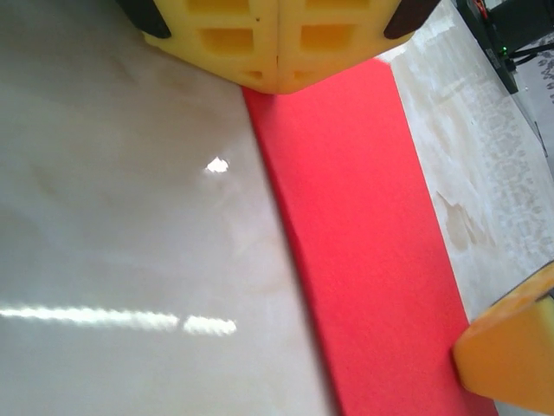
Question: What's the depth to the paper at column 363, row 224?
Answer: Estimated at 0.101 meters.

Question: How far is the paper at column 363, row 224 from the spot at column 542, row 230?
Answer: 0.341 meters or so.

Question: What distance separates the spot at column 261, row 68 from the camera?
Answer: Estimated at 0.075 meters.

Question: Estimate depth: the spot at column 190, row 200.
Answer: That's 0.064 meters.

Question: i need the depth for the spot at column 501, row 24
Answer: Depth: 0.409 meters.

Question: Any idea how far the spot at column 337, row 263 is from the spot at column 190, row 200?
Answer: The distance is about 0.042 meters.

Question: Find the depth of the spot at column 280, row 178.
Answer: Estimated at 0.082 meters.

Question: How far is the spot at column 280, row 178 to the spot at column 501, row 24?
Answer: Somewhere around 0.475 meters.

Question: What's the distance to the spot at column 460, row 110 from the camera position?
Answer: The spot at column 460, row 110 sits about 0.241 meters away.

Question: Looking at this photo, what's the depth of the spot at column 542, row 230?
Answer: Roughly 0.340 meters from the viewpoint.

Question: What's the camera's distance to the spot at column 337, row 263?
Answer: Approximately 0.087 meters.

